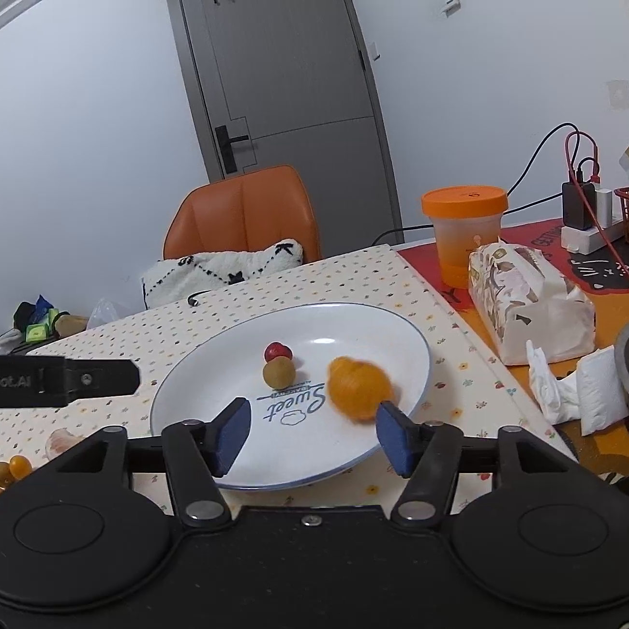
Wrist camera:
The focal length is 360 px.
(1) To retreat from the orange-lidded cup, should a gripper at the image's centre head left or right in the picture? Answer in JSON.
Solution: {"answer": "left"}
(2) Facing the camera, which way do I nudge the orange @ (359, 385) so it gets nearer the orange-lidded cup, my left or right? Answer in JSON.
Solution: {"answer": "left"}
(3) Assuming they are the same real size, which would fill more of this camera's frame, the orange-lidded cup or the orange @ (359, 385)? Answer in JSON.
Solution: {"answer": "the orange"}
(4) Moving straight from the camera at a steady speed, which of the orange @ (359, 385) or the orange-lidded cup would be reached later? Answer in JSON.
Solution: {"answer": "the orange-lidded cup"}
